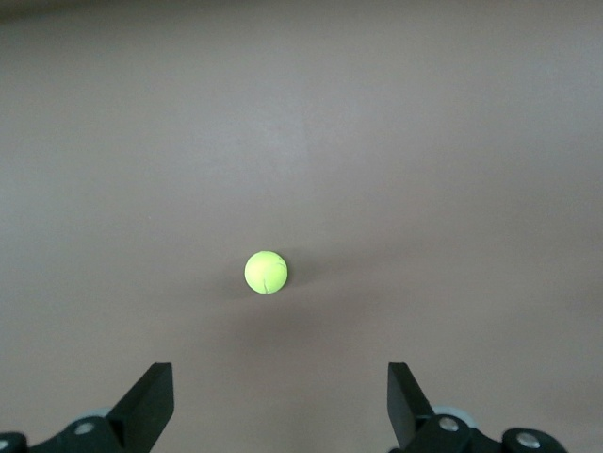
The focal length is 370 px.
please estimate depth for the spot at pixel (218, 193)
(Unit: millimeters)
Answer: Approx. 588 mm
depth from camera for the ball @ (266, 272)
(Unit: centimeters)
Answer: Approx. 54.8 cm
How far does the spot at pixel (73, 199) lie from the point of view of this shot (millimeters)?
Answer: Approx. 579 mm
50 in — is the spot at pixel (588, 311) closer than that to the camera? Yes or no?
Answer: Yes
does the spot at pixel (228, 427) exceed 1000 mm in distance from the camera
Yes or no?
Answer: No
